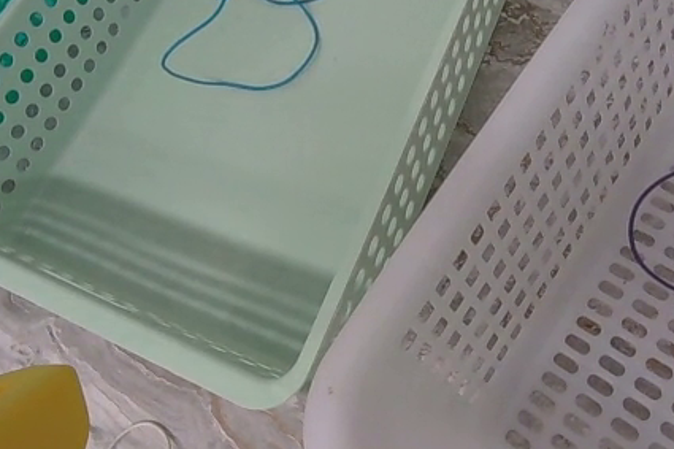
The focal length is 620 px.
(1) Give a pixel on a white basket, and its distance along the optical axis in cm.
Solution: x=539, y=249, 25.2 centimetres
